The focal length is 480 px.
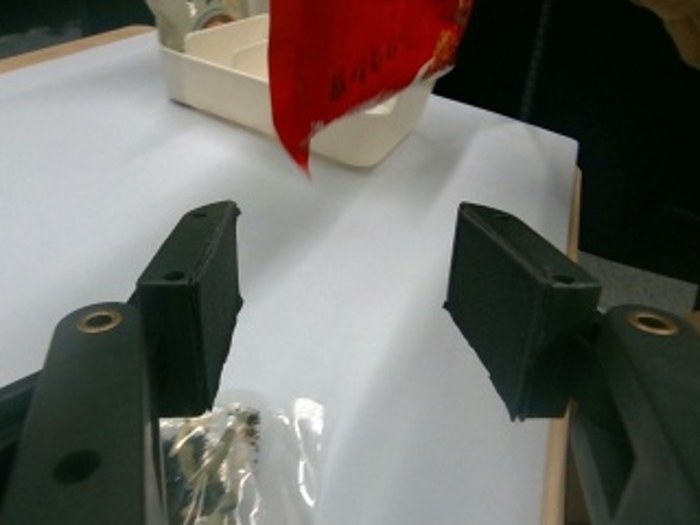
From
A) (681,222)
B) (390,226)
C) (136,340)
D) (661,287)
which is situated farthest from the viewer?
(661,287)

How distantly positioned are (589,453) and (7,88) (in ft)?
1.646

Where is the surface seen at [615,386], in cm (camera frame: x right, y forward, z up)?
(3.8, 7.0, -1.8)

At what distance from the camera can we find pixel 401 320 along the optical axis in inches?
10.62

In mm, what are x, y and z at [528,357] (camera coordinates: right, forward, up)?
(31, 85, -17)

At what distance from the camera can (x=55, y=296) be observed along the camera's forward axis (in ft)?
0.768

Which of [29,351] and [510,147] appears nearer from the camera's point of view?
[29,351]

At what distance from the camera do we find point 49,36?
2219mm

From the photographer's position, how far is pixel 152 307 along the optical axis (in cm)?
7.6

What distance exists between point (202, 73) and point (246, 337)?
25.3 cm

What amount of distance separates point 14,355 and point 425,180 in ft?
1.021

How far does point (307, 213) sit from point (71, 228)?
151 mm

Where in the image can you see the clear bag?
[232,449]

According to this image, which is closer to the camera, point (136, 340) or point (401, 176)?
point (136, 340)

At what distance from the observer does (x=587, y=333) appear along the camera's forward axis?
0.083 meters

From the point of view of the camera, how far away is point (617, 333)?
0.241 feet

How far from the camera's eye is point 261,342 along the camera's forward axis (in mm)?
238

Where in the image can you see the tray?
(224,66)

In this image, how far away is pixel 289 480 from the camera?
187 millimetres
